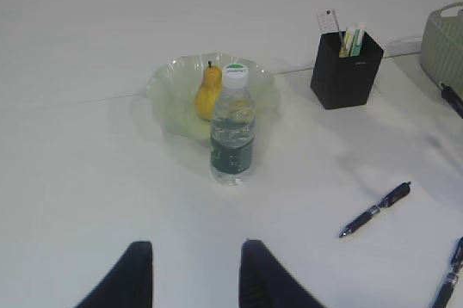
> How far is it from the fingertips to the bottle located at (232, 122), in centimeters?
The gap between the jaw tips and the bottle located at (232, 122) is about 42.2 cm.
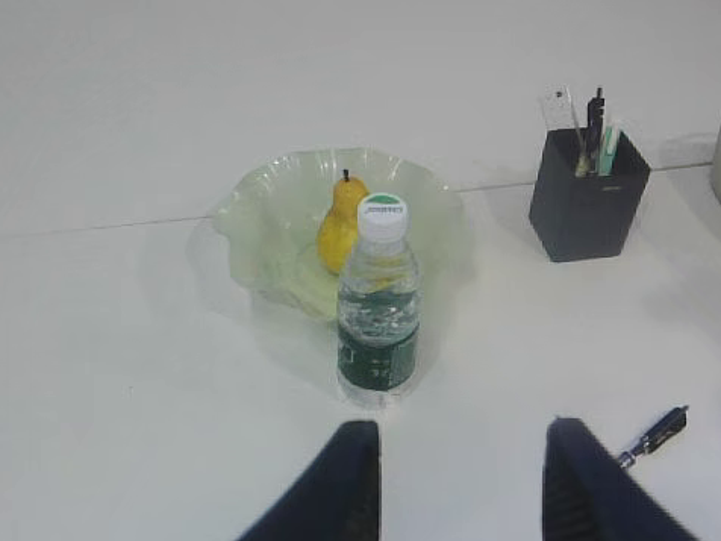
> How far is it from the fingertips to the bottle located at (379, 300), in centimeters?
The gap between the jaw tips and the bottle located at (379, 300) is about 37.9 cm.
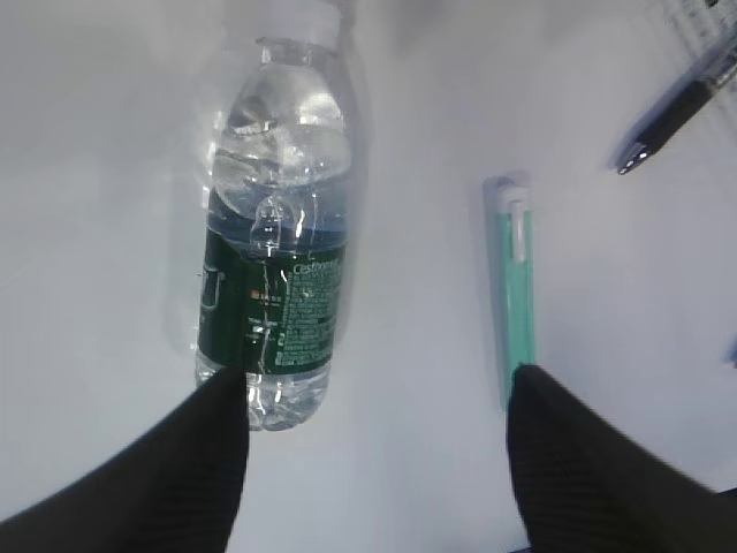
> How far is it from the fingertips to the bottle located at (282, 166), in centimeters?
The gap between the jaw tips and the bottle located at (282, 166) is about 12.6 cm.
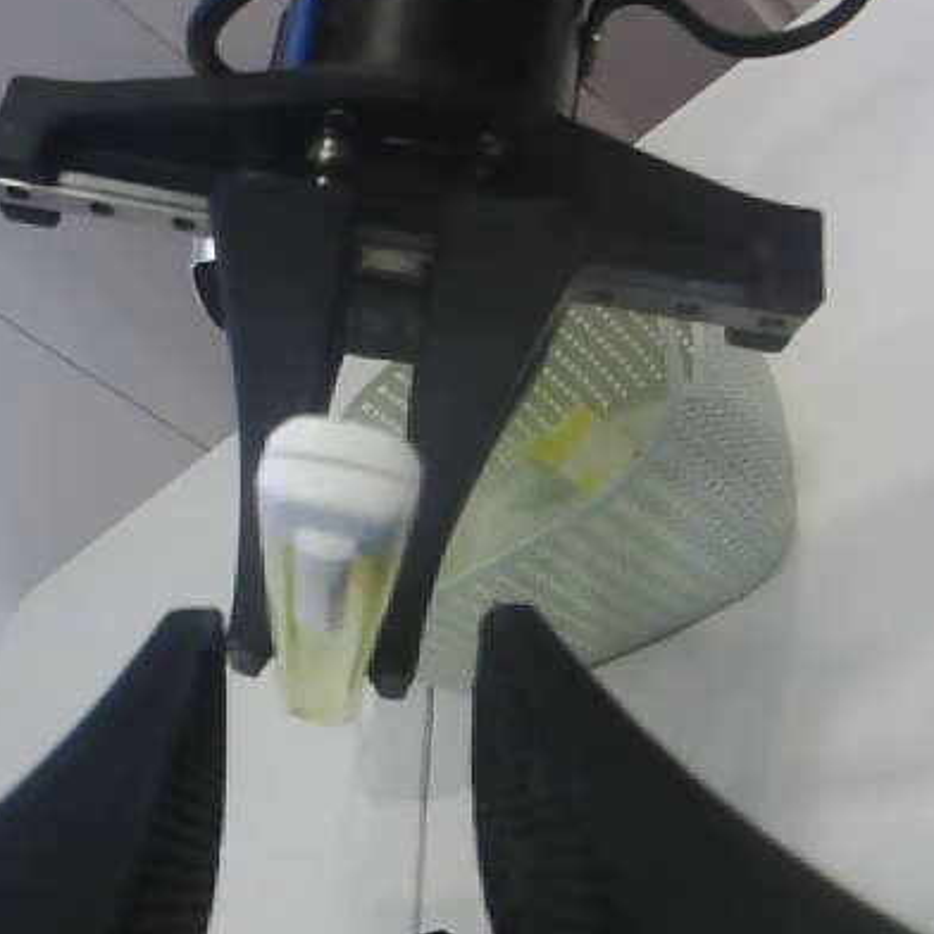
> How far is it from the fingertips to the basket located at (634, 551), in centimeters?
The gap between the jaw tips and the basket located at (634, 551) is about 31.4 cm.
